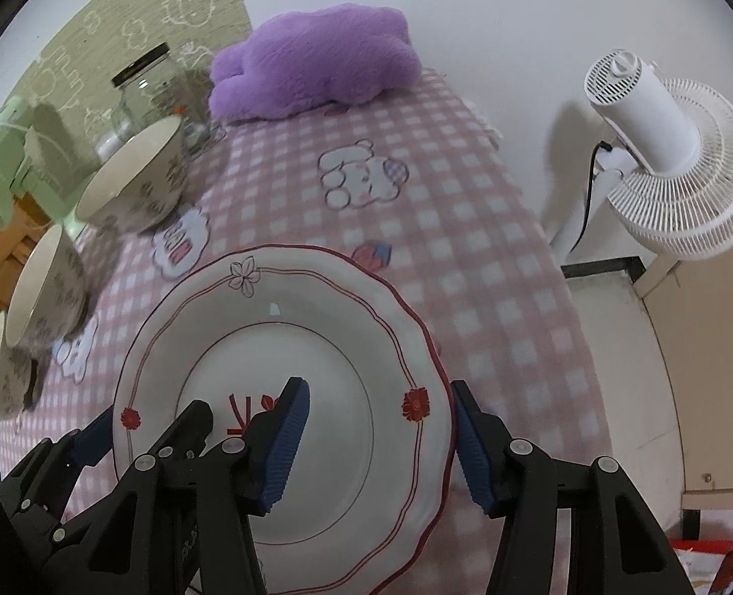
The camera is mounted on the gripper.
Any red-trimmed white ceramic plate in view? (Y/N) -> Y
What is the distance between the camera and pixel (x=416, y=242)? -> 7.0 in
